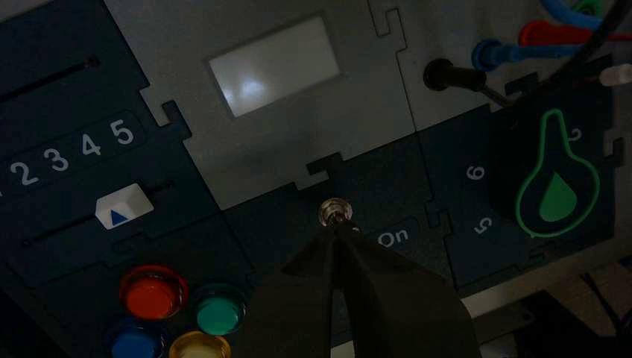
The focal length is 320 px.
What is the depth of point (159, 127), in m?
0.13
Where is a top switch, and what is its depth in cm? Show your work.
Pixel: (335, 212)
Opposite edges: (318, 215), (351, 206)
Span in the image = √((351 - 318)² + (215 - 206)²) = 34 px
Real span ≈ 1.6 cm
Distance = focal length × real span / span in the image = 320 × 1.6 / 34 = 15.1 cm
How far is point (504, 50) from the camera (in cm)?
12.3
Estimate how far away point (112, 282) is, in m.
0.15
